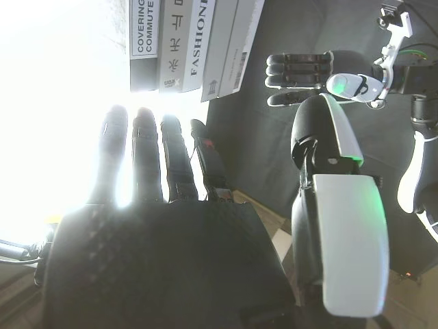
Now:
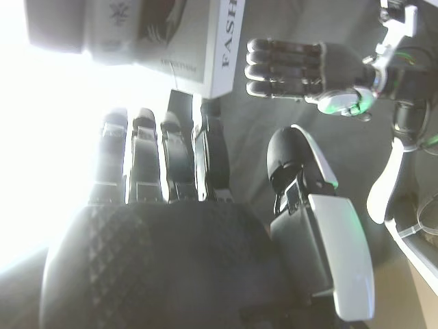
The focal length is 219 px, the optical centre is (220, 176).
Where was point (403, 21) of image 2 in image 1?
[401, 25]
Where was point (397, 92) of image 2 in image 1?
[405, 86]
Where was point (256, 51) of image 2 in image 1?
[273, 64]
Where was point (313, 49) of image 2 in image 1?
[323, 57]
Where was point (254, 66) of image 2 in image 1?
[271, 76]
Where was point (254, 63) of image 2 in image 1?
[271, 75]
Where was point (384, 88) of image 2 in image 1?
[393, 84]
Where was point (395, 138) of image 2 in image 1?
[416, 131]
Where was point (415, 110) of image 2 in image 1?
[429, 102]
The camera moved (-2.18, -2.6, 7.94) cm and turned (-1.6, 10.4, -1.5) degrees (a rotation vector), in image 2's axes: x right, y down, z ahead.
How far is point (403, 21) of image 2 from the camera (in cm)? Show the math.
Same point in image 1: (401, 25)
Lens distortion: too large to triangulate
Depth by eye ≈ 27.5 cm
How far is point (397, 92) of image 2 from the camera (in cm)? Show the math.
Same point in image 1: (405, 86)
Lens distortion: too large to triangulate
Depth by eye ≈ 33.3 cm
